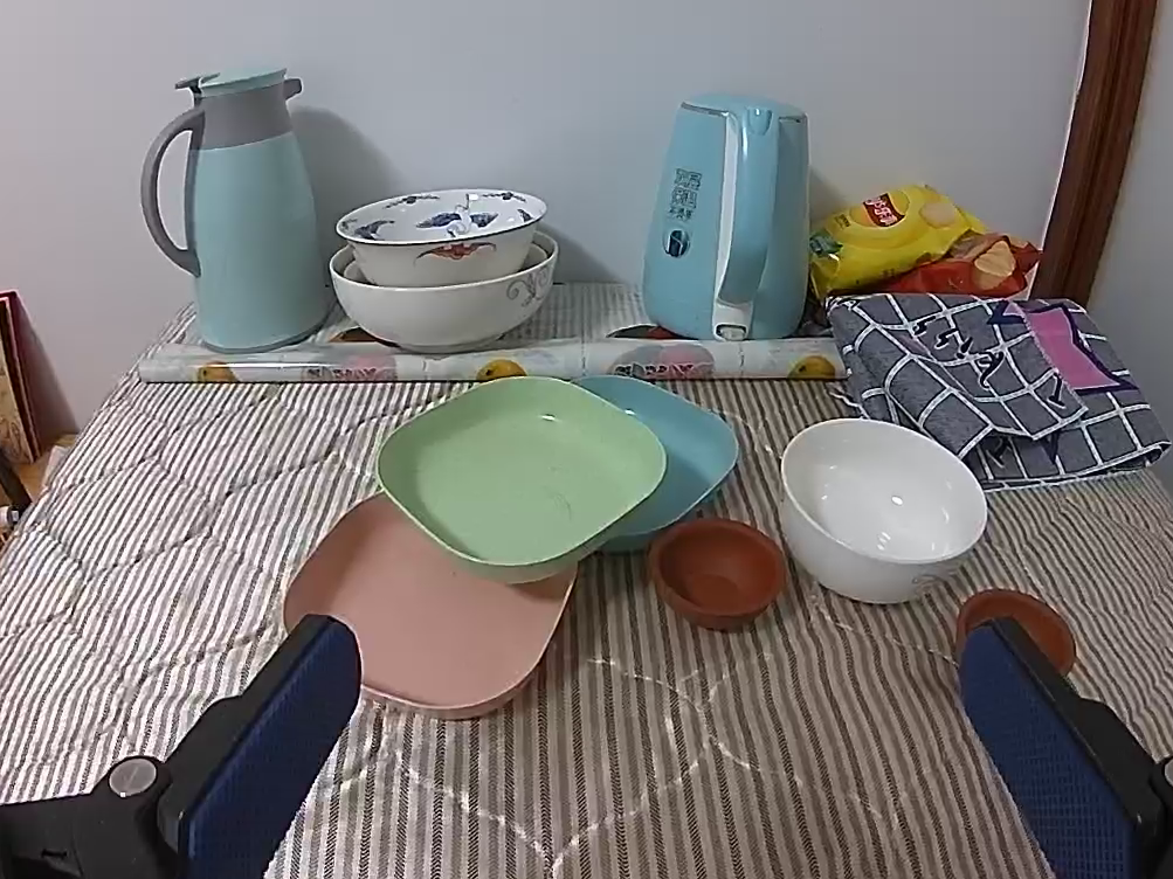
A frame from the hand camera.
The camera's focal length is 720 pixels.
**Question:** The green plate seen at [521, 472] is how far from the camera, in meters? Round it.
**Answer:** 0.41

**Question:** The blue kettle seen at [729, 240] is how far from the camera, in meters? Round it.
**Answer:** 0.54

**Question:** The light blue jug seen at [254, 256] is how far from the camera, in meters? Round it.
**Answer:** 0.52

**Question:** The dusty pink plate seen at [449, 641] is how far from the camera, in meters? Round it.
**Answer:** 0.34

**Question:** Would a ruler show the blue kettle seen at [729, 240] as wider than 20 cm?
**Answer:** No.

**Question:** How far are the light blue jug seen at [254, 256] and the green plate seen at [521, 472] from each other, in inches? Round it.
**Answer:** 13

